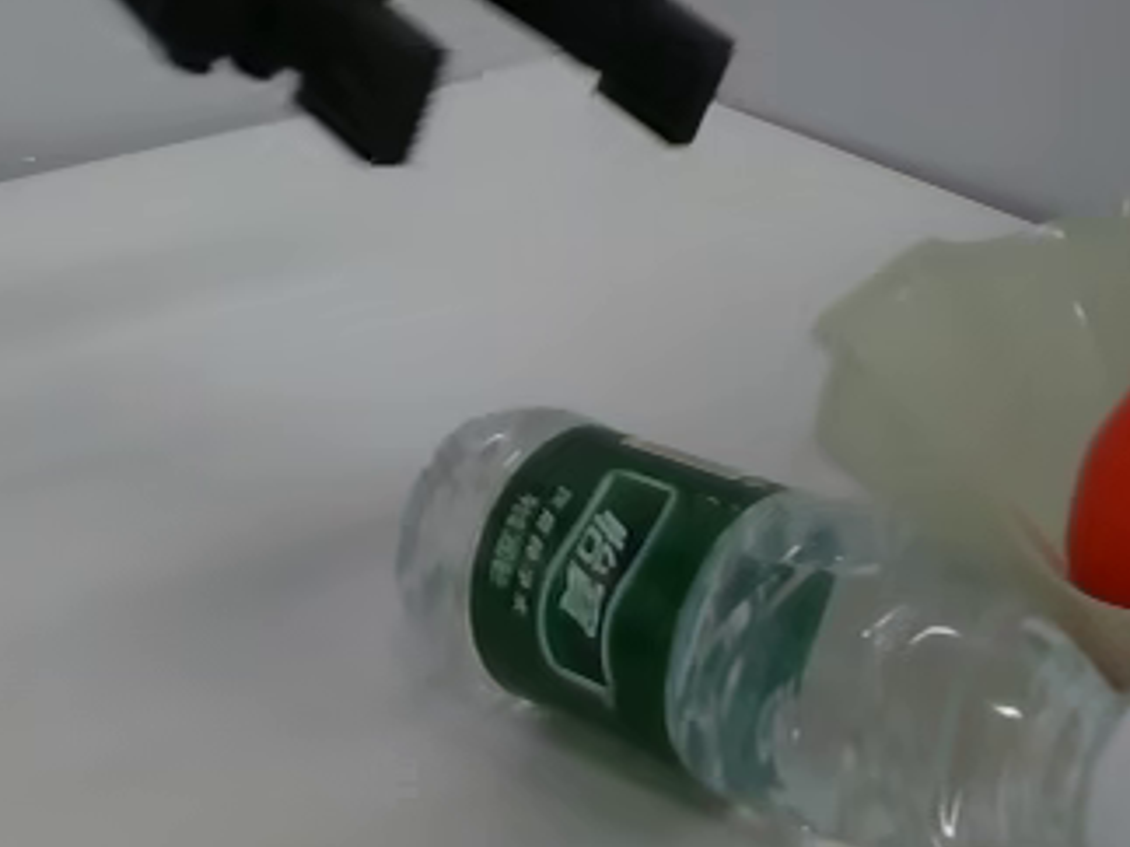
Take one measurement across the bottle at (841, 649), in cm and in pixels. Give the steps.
Real size: about 6.0 cm
Opposite edges: (762, 818), (901, 524)
Size in the image = sqrt((901 - 762)^2 + (818 - 524)^2) = 325 px
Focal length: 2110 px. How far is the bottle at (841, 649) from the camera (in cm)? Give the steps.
Distance from the camera = focal length * real size / size in the image = 2110 * 6.0 / 325 = 39.0 cm
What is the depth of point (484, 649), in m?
0.436
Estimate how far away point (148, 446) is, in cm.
61.8
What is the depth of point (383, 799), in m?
0.437
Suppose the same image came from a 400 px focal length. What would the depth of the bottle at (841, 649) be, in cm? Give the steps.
Distance from the camera = focal length * real size / size in the image = 400 * 6.0 / 325 = 7.4 cm
